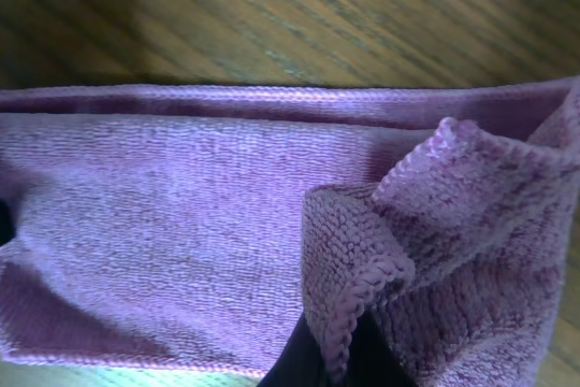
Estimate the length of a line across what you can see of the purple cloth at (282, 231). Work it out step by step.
Real size ≈ 20.0 cm
Edge pixels: (17, 231), (567, 231)
Size in the image = 567 - 17 = 550 px
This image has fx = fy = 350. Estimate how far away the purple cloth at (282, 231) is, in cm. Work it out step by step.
Distance from the camera = focal length * real size / size in the image = 350 * 20.0 / 550 = 12.7 cm
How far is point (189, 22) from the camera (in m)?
0.122
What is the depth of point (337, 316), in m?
0.070
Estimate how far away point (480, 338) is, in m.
0.116
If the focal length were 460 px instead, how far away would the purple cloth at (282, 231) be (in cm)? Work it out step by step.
Distance from the camera = focal length * real size / size in the image = 460 * 20.0 / 550 = 16.7 cm
